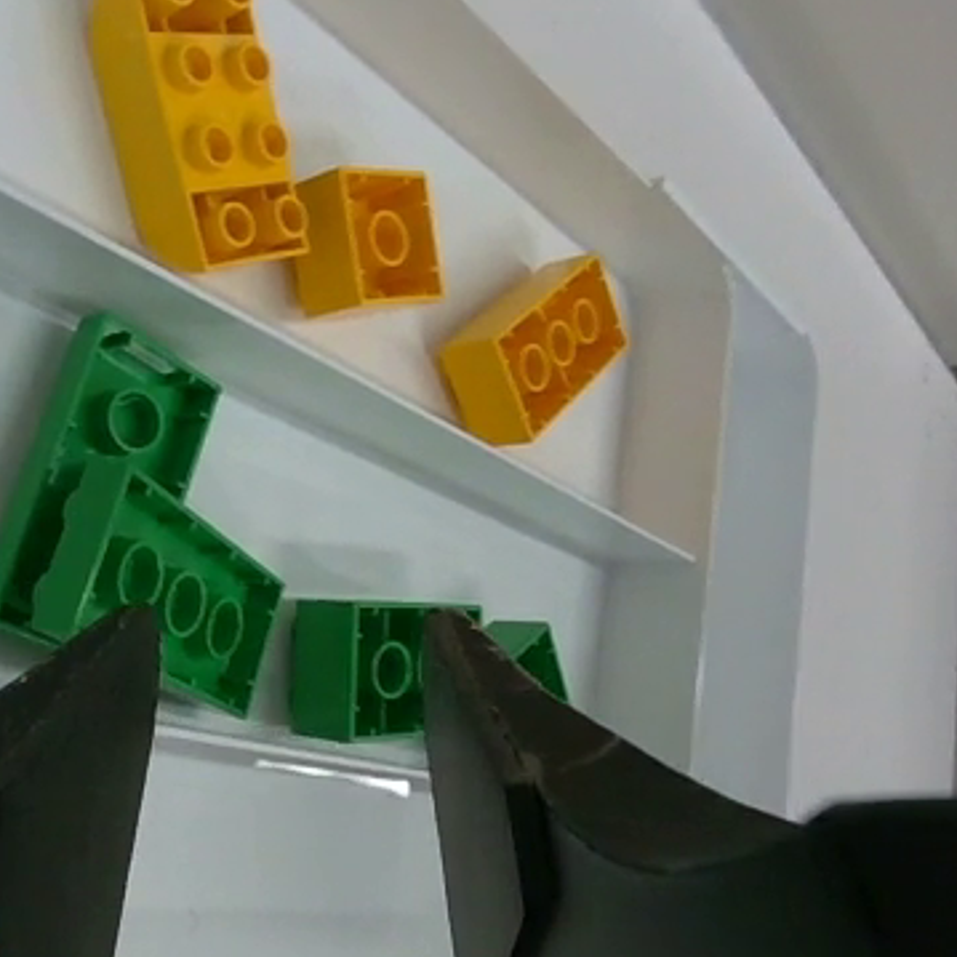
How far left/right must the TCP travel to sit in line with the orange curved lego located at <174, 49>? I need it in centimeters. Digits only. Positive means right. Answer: -2.7
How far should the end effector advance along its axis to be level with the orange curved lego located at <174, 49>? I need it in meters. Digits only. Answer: 0.116
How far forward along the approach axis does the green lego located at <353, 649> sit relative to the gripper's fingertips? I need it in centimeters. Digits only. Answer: 4.0
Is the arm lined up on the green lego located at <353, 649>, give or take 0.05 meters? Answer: No.
